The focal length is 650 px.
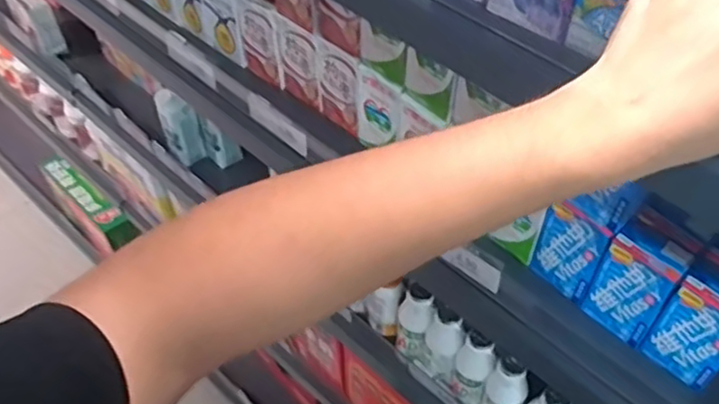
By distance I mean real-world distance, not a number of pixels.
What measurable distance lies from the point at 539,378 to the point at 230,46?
55.9cm

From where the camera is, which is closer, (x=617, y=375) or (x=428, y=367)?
(x=617, y=375)

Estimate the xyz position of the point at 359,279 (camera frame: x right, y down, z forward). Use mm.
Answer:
(1, 40, 325)

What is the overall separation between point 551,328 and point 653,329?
10.9 cm

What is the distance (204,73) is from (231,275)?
1.885 ft

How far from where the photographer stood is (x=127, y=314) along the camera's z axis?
311mm

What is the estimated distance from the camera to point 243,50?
0.86 m

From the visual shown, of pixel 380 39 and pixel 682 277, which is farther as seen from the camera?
pixel 380 39

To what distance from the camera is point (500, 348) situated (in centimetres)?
72.8

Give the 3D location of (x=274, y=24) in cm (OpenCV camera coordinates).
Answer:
(-9.3, -20.1, 78.2)

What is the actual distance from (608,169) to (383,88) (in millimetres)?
429

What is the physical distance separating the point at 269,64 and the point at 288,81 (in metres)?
0.03

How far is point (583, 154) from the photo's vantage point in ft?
0.95

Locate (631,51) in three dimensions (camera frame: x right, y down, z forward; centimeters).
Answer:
(12.9, -7.0, 29.9)

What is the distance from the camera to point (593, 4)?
0.41m

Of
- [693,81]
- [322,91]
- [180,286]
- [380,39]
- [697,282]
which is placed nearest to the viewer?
[693,81]

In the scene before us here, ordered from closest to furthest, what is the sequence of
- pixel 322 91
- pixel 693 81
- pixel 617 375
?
1. pixel 693 81
2. pixel 617 375
3. pixel 322 91

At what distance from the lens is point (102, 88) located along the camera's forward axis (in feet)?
4.45

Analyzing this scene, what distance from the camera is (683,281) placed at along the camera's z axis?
19.88 inches

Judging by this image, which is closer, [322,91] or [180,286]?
[180,286]

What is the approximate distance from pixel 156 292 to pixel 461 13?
0.29m

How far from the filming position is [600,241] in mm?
554

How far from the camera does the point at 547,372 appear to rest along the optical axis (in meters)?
0.69
